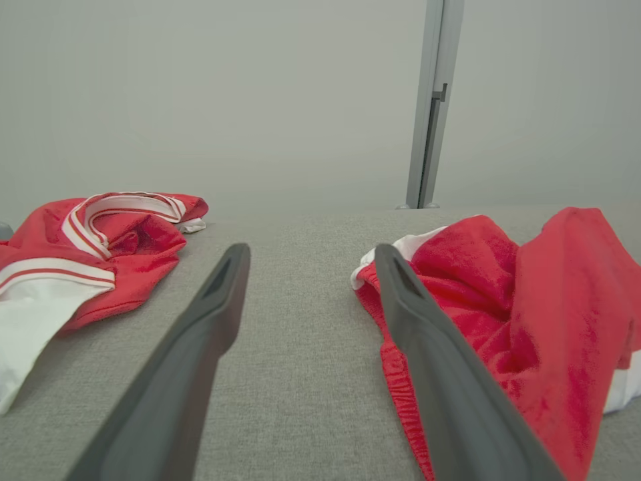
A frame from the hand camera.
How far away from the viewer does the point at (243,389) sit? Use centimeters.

21.6 centimeters

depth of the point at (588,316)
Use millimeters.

192 millimeters

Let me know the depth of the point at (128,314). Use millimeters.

279 millimeters

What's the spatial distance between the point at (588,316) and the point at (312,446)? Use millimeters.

181 millimeters

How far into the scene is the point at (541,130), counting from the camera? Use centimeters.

68.1 centimeters

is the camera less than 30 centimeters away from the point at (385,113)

No

